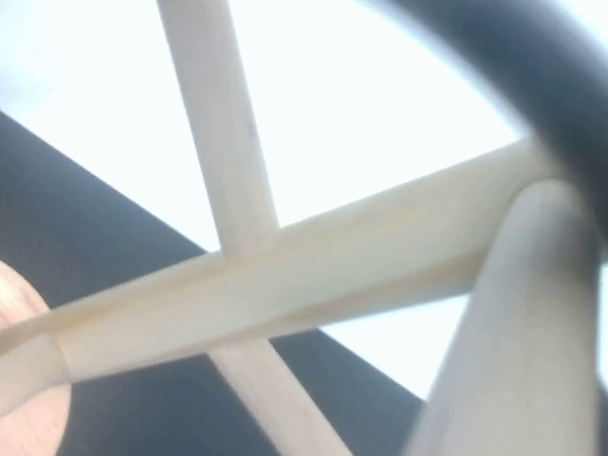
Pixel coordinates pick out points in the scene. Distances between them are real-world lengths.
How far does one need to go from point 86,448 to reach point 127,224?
0.116 meters

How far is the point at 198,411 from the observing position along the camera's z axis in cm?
37.7

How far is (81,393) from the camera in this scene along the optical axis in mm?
339

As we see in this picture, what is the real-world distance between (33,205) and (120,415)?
107mm

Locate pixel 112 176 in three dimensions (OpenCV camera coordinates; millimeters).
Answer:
(-102, -27, 396)

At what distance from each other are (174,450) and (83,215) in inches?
4.93

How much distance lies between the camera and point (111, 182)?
15.63 inches

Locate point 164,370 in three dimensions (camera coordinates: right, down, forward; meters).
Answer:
(-0.072, 0.074, 0.379)

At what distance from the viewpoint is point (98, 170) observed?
393 millimetres

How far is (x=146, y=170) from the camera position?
1.298 ft

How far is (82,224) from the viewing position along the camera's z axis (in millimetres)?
367

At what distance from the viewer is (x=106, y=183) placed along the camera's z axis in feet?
1.270

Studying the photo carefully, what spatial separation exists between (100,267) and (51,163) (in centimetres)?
5.6

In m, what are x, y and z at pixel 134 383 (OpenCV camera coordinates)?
(-0.083, 0.076, 0.359)

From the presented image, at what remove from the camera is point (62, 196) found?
0.364 meters

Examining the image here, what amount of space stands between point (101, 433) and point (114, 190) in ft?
0.413

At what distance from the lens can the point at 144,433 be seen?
35.1 cm
